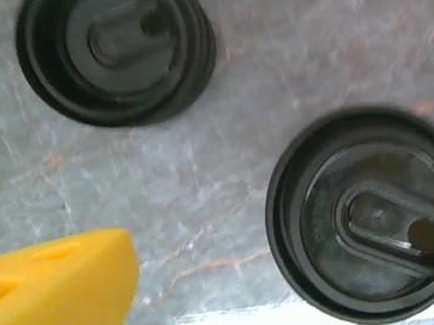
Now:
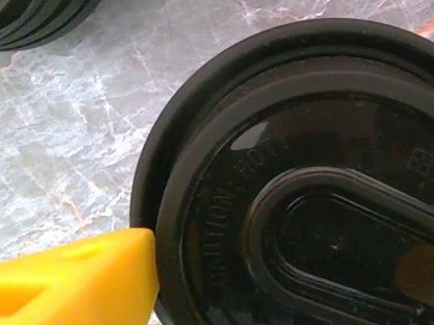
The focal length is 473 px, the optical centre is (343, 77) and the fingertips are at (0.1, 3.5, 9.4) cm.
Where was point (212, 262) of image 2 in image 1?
[317, 228]
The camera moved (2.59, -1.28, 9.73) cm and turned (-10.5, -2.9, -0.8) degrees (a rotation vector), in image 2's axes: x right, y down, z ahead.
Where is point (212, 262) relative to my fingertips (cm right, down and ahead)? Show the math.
Match in image 1: (317, 228)
Lens distortion: small
With the camera's turn undone = (317, 228) rotated by (10.5, 2.9, 0.8) degrees = (340, 136)
Disparity in x = 340 − 212 = 128 px
Pixels from centre = 340 − 343 = -3 px
Depth = (focal length × move right − pixels from centre × move ahead) ÷ disparity = (473 × 2.59 − (-3) × 9.73) ÷ 128 = (1225.07 − (-29.19)) ÷ 128 = 1254.26 ÷ 128 = 9.8 cm
Right of the camera = (x − centre x) × depth ÷ focal length = (212 − 343) × 9.8 ÷ 473 = -2.7 cm
Down from the camera = (y − centre y) × depth ÷ focal length = (262 − 77) × 9.8 ÷ 473 = 3.8 cm
From the fingertips = (right, down, depth) − fingertips = (-2.7, 3.8, 9.8) − (0.1, 3.5, 9.4) = (-2.8, 0.3, 0.4) cm
Would the fingertips close on that exact spot? maybe
